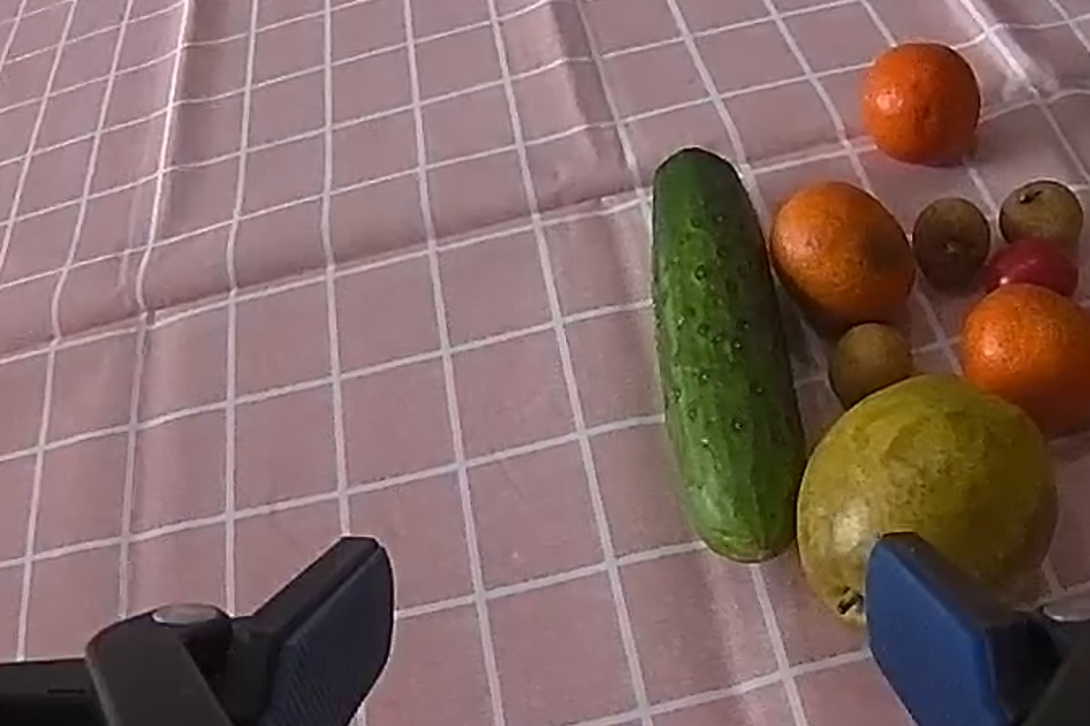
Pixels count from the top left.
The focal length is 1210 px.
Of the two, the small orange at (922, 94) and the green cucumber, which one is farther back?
My answer is the small orange.
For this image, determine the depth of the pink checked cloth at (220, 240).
Approximately 0.45m.
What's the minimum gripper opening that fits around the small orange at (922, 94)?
Just about 0.04m.
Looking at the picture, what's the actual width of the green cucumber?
0.04m wide.
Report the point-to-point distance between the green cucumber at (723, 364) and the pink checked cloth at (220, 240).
Somewhere around 0.22m.
